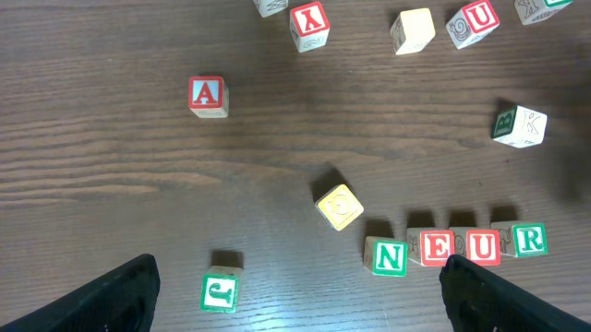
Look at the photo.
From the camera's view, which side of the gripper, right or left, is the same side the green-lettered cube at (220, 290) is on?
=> left
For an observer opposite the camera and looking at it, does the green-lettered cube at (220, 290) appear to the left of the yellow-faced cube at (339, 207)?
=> no
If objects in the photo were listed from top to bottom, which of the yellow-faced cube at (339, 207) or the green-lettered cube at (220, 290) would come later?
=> the green-lettered cube
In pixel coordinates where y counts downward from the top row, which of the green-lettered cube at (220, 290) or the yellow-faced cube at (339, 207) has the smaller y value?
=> the yellow-faced cube
